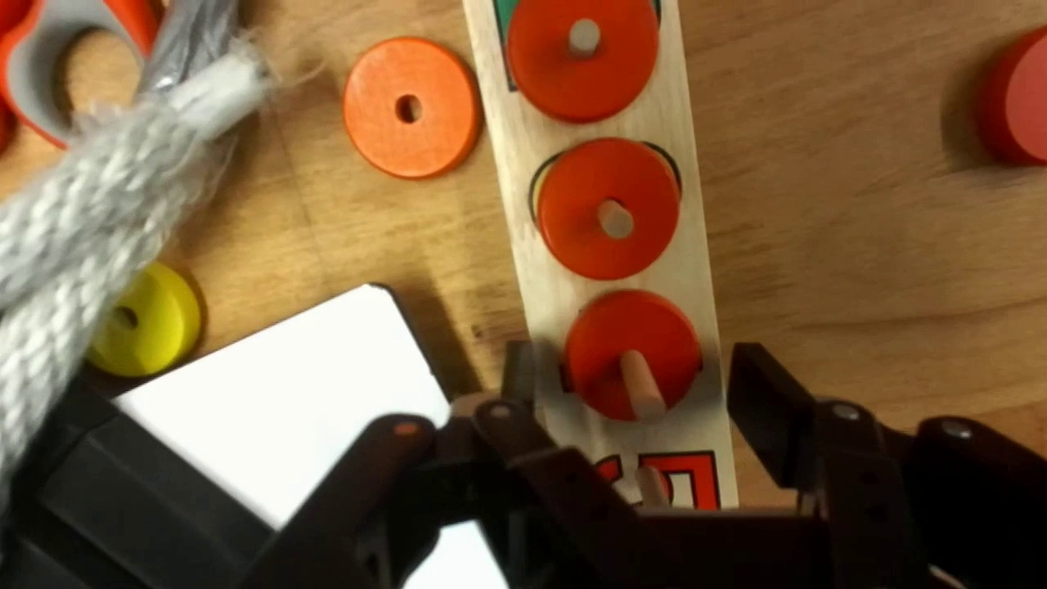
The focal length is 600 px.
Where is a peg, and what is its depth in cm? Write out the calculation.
Pixel: (640, 384)
Endpoints: (627, 350), (652, 416)
Apparent span = sqrt((652 - 627)^2 + (416 - 350)^2) = 71 px
Physical span ≈ 1.7 cm
Depth = focal length * physical span / apparent span = 600 * 1.7 / 71 = 14.4 cm
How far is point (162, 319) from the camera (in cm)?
17.4
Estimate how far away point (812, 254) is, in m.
0.177
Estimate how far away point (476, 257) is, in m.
0.179
